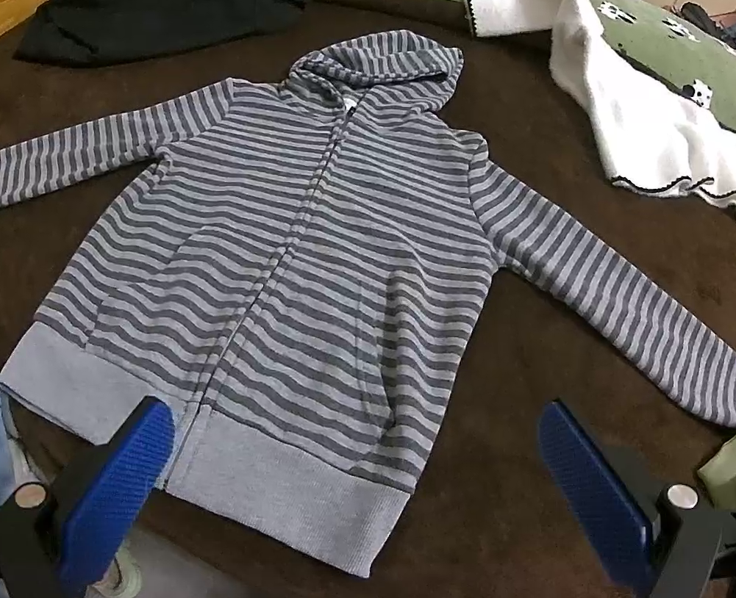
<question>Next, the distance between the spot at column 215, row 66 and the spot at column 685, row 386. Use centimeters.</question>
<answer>83.9cm</answer>
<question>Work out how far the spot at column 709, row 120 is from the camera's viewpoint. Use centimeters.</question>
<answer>69.4cm</answer>
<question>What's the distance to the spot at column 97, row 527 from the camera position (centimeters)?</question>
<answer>6.9cm</answer>
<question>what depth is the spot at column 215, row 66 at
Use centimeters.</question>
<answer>66.9cm</answer>
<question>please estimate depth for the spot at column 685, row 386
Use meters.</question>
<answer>0.429m</answer>
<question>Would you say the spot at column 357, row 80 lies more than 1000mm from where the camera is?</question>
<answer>no</answer>
